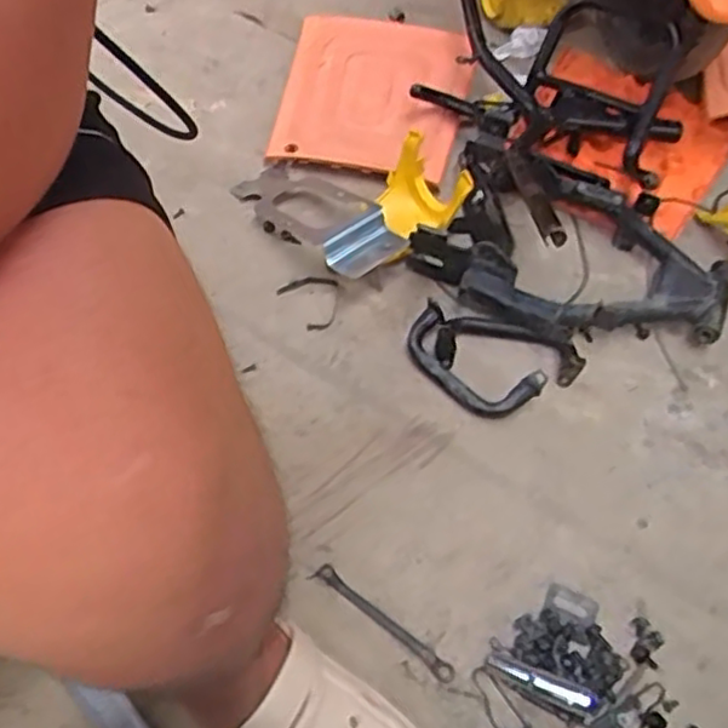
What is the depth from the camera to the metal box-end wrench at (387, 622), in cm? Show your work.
Edges: (318, 568), (453, 678)
Real size across the view ≈ 15.2 cm
Size in pixels = √((453 − 318)² + (678 − 568)²) = 174 px
Focal length ≈ 770 px
Distance = focal length × real size / size in pixels = 770 × 15.2 / 174 = 67.3 cm
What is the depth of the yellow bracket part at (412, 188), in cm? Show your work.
Edges: (414, 130), (406, 238)
Real size across the view ≈ 13.1 cm
Size in pixels = √((414 − 406)² + (238 − 130)²) = 108 px
Distance = focal length × real size / size in pixels = 770 × 13.1 / 108 = 93.4 cm
